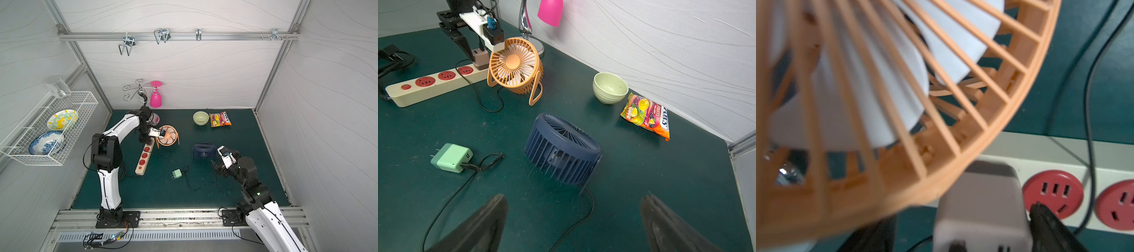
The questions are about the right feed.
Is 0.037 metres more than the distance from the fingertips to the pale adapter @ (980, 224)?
Yes
